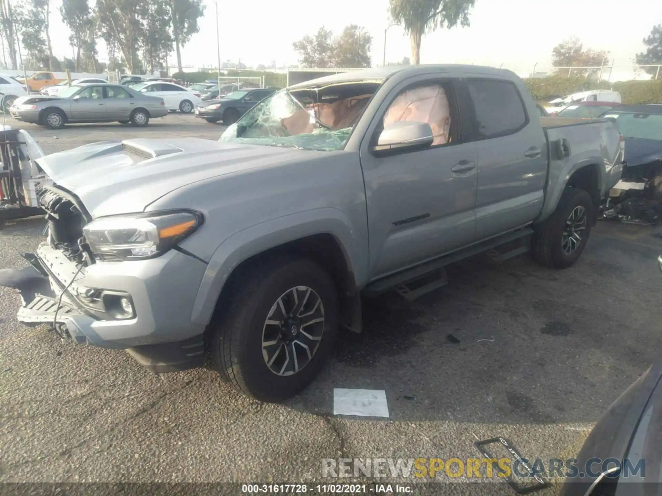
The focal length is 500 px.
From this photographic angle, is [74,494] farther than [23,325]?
No

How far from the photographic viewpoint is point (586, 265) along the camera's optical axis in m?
5.37

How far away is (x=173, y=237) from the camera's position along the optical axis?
89.2 inches

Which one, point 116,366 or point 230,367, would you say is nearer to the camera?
point 230,367

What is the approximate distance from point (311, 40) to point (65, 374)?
6240cm

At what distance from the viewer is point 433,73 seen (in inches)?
142

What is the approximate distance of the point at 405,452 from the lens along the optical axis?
8.30 ft

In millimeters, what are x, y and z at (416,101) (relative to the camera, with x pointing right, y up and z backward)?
(609, 1041, -3551)

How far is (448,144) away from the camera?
11.6ft

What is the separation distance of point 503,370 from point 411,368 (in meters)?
0.61

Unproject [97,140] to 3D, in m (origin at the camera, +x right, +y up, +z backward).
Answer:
(-6.72, 3.09, -14.38)

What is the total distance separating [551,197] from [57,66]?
8461cm

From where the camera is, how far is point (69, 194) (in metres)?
2.70

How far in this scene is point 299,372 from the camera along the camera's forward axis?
2900mm

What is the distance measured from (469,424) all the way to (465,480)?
43cm

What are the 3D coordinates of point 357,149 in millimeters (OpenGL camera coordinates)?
(157, 596, -3012)

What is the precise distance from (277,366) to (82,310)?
1.06 meters

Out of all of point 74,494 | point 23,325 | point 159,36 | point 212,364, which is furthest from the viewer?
point 159,36

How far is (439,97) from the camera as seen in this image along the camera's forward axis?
3656mm

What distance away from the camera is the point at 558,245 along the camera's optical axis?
4.91 m

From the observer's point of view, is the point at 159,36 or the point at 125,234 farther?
the point at 159,36

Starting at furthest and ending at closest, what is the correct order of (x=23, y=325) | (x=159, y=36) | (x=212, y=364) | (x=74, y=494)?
1. (x=159, y=36)
2. (x=23, y=325)
3. (x=212, y=364)
4. (x=74, y=494)

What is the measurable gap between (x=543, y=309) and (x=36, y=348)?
3891mm
